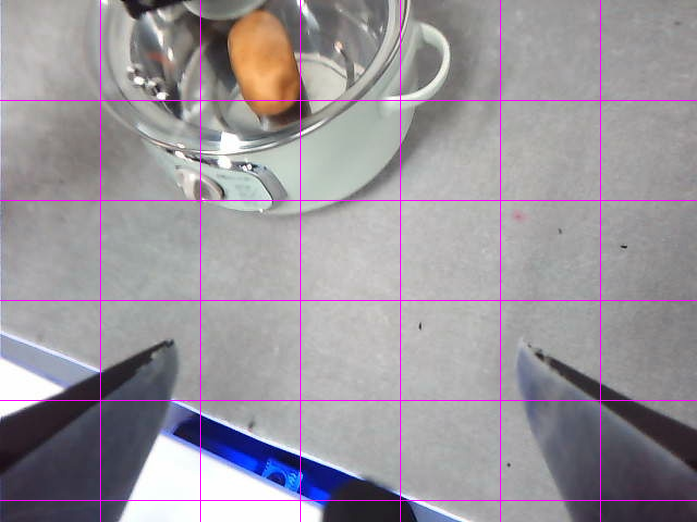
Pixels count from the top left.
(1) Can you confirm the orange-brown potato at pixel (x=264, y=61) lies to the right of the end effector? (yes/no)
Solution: no
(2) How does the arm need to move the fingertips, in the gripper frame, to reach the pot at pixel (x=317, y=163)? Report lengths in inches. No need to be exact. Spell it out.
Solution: left: one inch, up: zero inches, forward: ten inches
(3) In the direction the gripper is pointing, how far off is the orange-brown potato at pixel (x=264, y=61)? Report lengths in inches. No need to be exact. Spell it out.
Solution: twelve inches
